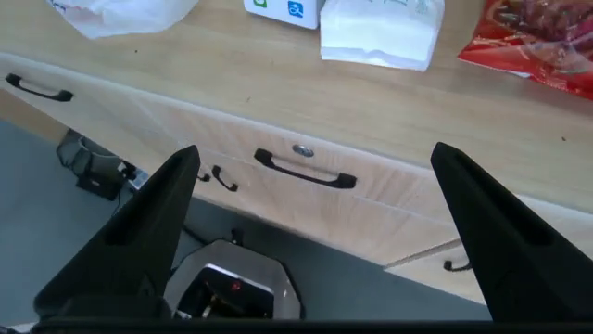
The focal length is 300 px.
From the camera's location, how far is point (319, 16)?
282 mm

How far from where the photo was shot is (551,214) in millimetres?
227

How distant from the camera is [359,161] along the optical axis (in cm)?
25.9

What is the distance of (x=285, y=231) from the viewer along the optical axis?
1.17 meters
